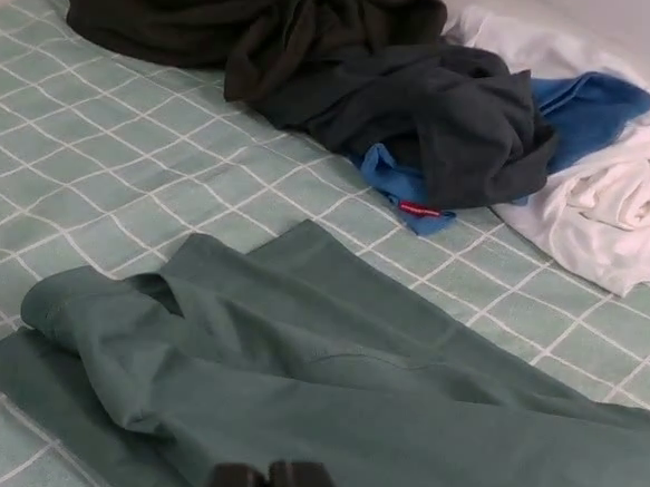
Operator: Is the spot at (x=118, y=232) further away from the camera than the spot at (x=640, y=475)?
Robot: yes
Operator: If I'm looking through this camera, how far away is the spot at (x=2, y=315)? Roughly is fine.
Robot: 24 in
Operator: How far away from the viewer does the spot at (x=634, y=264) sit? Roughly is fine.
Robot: 29 in
